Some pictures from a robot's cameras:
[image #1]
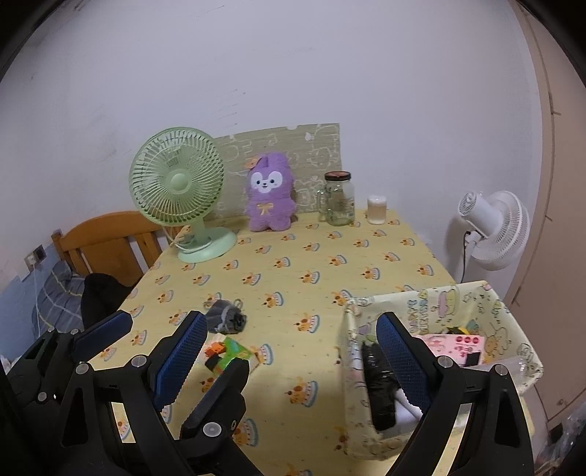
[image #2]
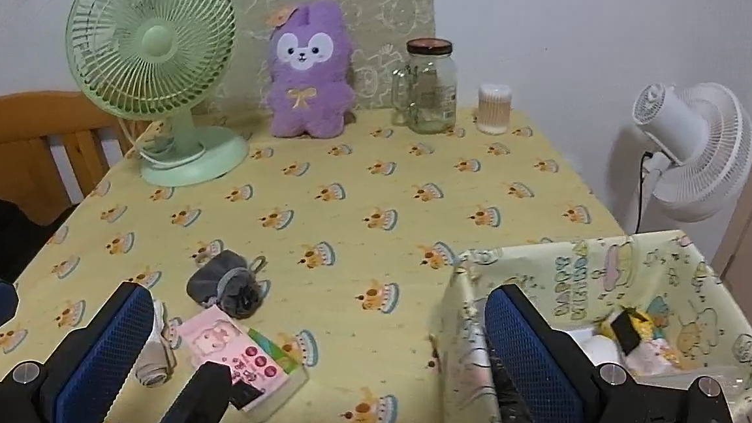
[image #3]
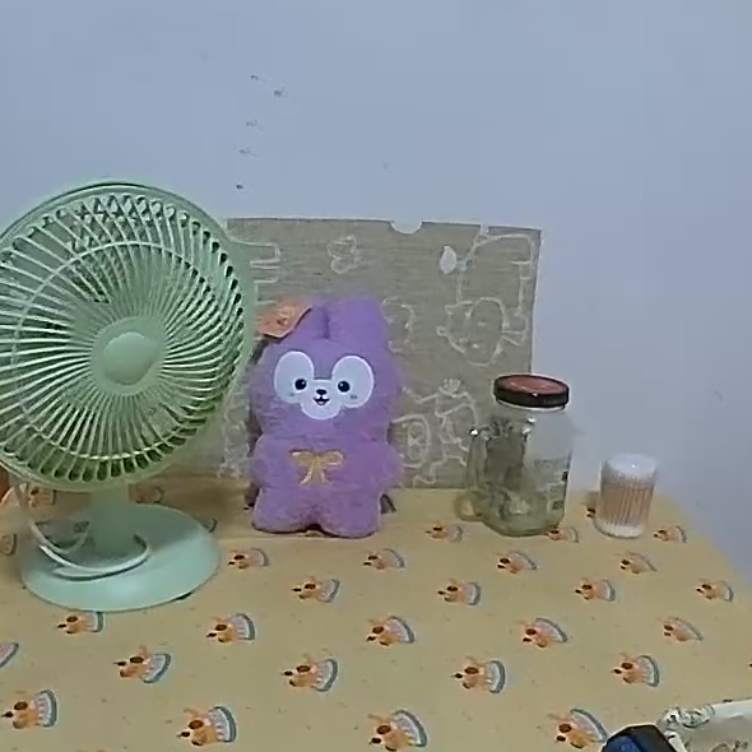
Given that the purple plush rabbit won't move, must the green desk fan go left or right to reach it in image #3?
right
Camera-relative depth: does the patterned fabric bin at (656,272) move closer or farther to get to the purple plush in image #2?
farther
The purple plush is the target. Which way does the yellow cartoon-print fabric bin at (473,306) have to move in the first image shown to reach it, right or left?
left
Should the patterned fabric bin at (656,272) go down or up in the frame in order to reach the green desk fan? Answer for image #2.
up
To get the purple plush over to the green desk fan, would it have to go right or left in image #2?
left
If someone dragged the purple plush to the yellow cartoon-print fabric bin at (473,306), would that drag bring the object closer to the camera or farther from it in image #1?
closer
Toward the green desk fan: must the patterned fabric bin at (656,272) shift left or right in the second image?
left
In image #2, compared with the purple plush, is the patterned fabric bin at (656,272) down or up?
down
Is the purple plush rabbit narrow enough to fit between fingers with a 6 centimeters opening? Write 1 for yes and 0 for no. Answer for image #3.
0
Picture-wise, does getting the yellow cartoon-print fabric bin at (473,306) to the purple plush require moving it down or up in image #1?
up
